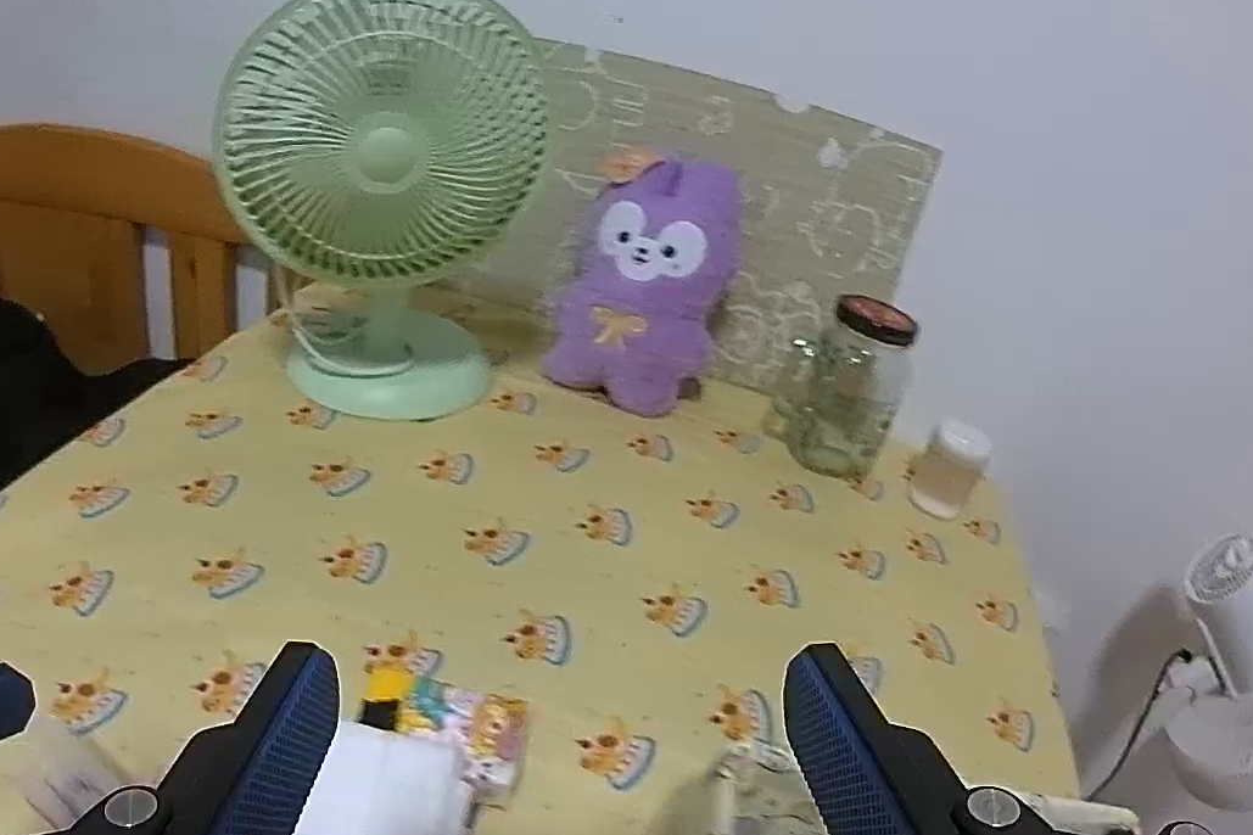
Question: When pixel columns are numbered from the left, which object has the smaller column index, the jar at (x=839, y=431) or the white roll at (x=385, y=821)?
Answer: the white roll

Question: Adding atmospheric haze in post, where far objects fade toward gray, which of the jar or the white roll would fade more toward gray?
Answer: the jar

Question: Which object has less sideways clearance from the picture's left border, the white roll or the jar?
Answer: the white roll

Question: With a depth crop keeping only points closer than some threshold, which of the white roll or the plush could be kept while the other is removed?
Answer: the white roll

